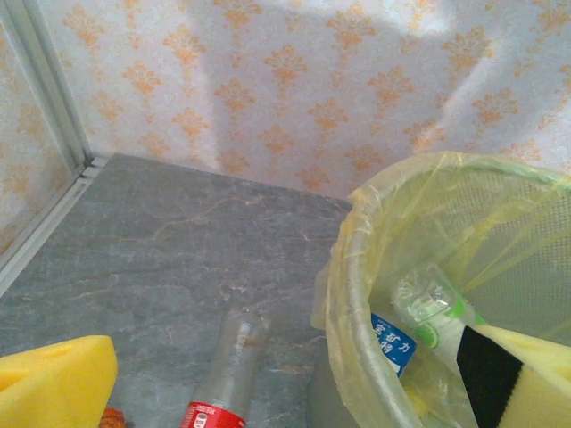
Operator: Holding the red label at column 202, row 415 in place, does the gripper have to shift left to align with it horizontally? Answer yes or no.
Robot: yes
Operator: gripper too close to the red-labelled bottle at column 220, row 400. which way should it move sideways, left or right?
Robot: right
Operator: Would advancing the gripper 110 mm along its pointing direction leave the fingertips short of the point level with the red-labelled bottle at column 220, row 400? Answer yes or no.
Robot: yes
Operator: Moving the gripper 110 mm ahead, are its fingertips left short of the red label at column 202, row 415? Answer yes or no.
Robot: yes
